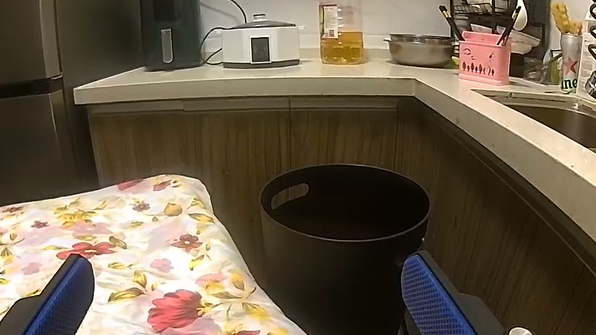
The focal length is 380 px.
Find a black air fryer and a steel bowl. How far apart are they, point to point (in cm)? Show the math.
Black air fryer: pixel (169, 11), depth ≈ 129.6 cm
Steel bowl: pixel (409, 49), depth ≈ 122.9 cm
Difference in the image plane ≈ 88.2 cm
Depth difference = 129.6 − 122.9 = 6.7 cm
Distance = √(difference in the image plane² + depth difference²) = √(88.2² + 6.7²) = 88.5 cm
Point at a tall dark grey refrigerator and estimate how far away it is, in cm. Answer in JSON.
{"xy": [27, 11], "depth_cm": 88.0}
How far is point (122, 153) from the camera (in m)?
1.139
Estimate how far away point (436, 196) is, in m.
0.822
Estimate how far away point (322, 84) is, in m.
0.968
